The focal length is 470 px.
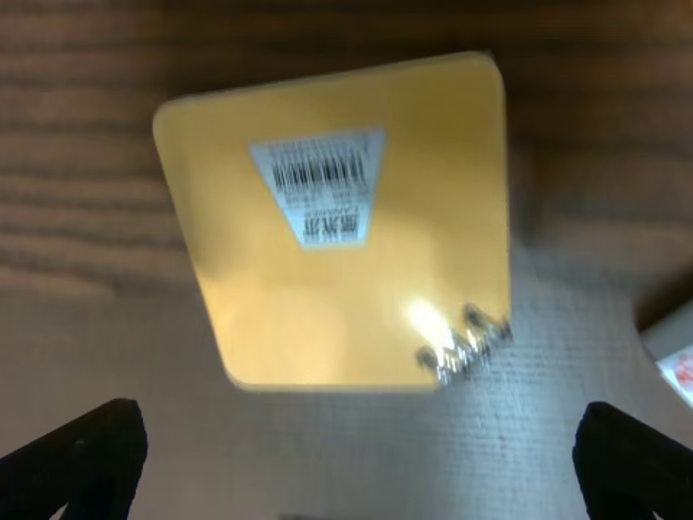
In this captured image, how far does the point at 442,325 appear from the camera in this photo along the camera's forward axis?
11.6 cm

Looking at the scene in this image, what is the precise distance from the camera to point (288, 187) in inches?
4.32

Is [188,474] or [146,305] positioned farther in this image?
[188,474]

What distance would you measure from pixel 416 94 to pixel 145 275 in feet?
0.31

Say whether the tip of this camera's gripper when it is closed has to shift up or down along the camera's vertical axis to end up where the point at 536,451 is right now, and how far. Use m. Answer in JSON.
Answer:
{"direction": "down", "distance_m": 0.026}

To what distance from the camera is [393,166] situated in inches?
4.07

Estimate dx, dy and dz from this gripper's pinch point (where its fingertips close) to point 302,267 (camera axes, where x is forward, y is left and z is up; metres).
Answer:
(0.022, 0.012, 0.032)

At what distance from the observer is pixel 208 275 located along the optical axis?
12.5 cm

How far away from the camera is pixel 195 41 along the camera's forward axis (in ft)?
0.37

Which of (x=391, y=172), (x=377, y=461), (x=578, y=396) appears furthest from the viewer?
(x=377, y=461)

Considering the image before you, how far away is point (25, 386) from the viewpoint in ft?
0.55

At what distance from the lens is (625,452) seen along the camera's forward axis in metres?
0.08

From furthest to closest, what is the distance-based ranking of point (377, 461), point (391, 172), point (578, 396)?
point (377, 461), point (578, 396), point (391, 172)

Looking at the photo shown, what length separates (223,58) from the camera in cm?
11.3

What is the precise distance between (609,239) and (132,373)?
151mm

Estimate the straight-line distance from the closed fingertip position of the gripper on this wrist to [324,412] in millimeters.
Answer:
59

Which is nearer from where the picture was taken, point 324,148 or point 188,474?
point 324,148

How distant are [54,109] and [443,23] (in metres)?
0.10

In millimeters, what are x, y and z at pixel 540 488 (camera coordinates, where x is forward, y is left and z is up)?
(150, -63, -75)

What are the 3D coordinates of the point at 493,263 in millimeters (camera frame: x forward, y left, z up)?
(108, -34, -1)

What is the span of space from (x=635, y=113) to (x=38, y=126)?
15.1 centimetres

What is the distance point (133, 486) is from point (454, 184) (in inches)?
3.64

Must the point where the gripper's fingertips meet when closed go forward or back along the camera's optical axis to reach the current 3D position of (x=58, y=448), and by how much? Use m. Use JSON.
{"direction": "back", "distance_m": 0.023}

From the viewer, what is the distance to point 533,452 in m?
0.14

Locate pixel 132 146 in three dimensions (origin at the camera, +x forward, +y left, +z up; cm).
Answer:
(12.6, 5.7, 3.0)

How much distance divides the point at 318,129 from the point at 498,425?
10.4 cm

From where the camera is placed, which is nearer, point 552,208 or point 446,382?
point 552,208
